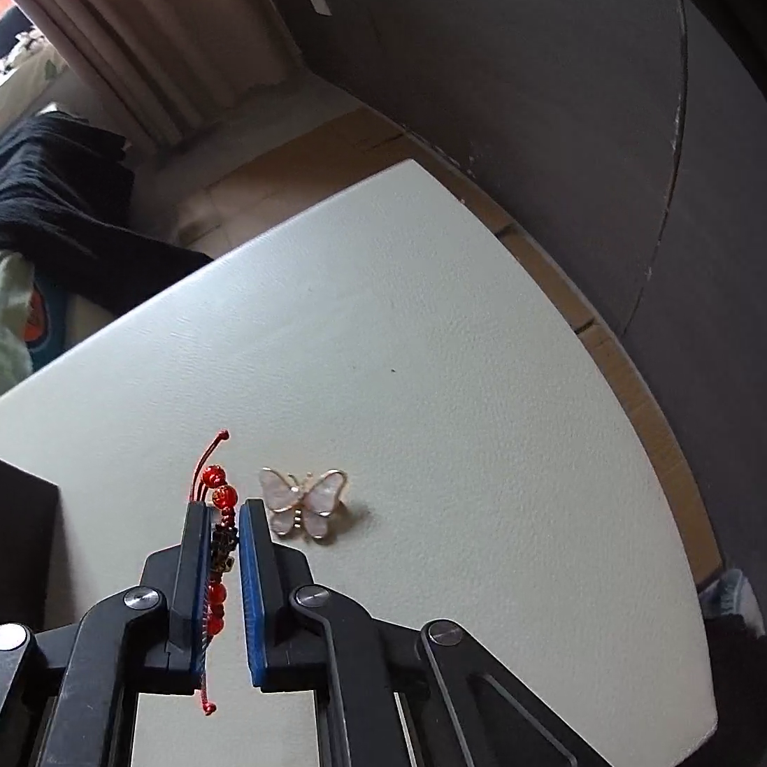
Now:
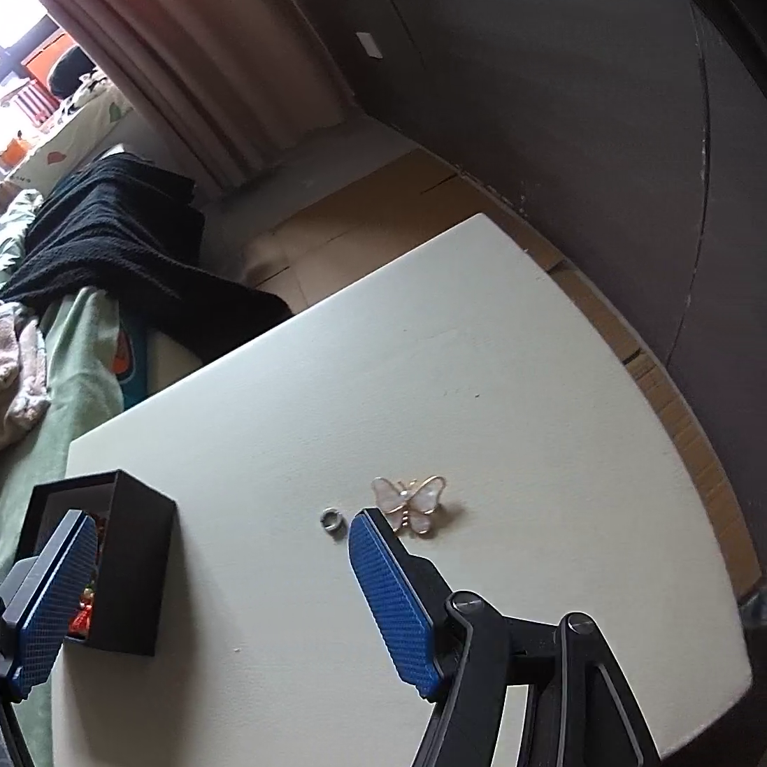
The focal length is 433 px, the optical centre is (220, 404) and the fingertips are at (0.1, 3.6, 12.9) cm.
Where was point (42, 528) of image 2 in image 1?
out of view
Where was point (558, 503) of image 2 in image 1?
[486, 505]
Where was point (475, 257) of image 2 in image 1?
[398, 208]
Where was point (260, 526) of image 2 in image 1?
[136, 517]
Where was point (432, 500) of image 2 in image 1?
[330, 498]
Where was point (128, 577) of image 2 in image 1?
[3, 572]
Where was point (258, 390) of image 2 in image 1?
[138, 360]
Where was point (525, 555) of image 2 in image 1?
[442, 567]
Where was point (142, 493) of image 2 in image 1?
[16, 480]
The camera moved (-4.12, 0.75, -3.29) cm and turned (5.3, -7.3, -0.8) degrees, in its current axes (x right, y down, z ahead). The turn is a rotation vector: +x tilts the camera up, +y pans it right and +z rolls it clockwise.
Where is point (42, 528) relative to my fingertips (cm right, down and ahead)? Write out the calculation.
Match in image 1: out of view, so can't triangulate
Depth ≈ 31.0 cm
Right of the camera ≈ -14.0 cm
Down from the camera ≈ 9.7 cm
From the fingertips = (right, down, depth) − fingertips = (-14.0, 9.7, 31.0) − (0.1, 3.6, 12.9) = (-14.1, 6.1, 18.1) cm
Between the fingers? no
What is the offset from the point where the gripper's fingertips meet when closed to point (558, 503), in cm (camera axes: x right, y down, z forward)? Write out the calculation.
Match in image 1: (486, 505)
Lens distortion: too large to triangulate
Depth ≈ 15.5 cm
Right of the camera ≈ 16.1 cm
Down from the camera ≈ 4.7 cm
From the fingertips = (right, down, depth) − fingertips = (16.1, 4.7, 15.5) − (0.1, 3.6, 12.9) = (16.0, 1.1, 2.6) cm
Between the fingers? no
